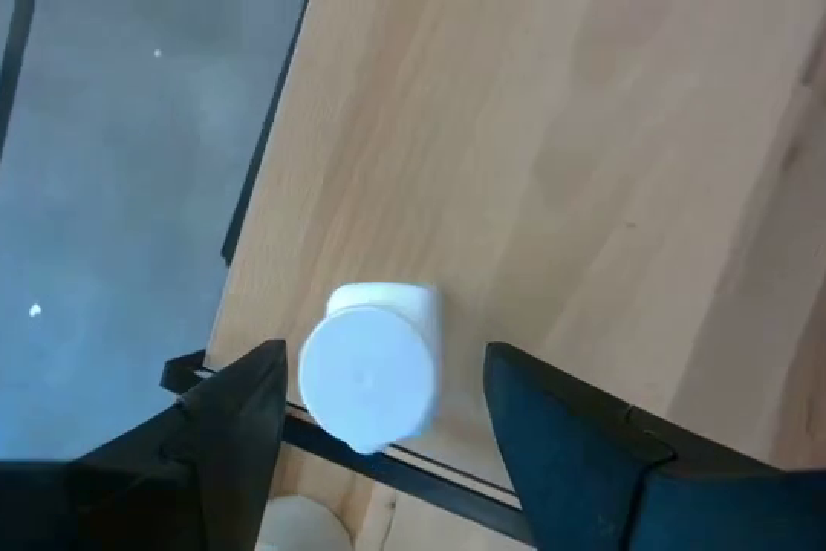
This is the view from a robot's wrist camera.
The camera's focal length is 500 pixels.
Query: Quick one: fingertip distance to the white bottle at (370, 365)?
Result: The gap is 2.5 centimeters.
